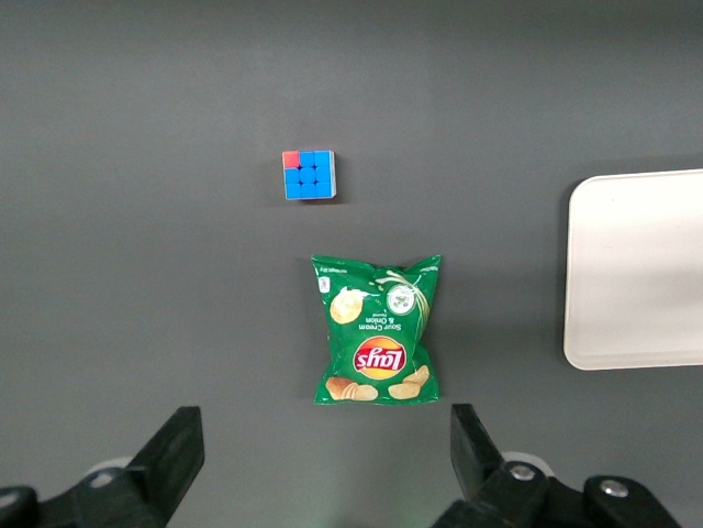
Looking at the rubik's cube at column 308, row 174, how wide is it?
Around 5.7 centimeters
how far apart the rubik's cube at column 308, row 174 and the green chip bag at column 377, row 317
Around 19.2 centimeters
